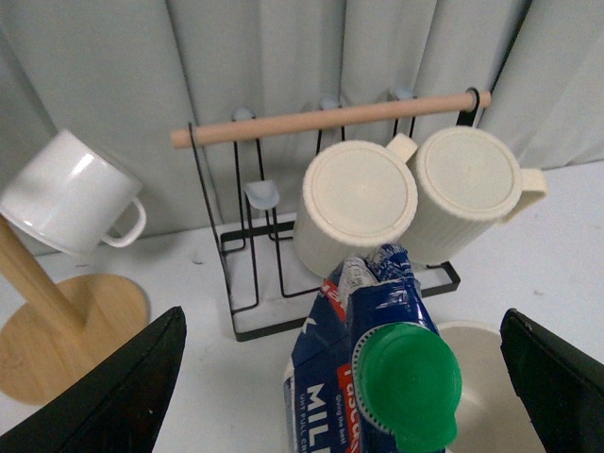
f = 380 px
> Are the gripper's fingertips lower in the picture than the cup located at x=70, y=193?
Yes.
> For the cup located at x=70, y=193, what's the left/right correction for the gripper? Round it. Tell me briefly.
16cm left or so.
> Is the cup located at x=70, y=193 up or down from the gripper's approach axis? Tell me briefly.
The gripper should go down.
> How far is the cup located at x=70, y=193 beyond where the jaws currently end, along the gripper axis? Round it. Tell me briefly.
Roughly 15cm.
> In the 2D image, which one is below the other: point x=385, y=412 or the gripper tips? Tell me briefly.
In the 2D image, point x=385, y=412 is below the gripper tips.
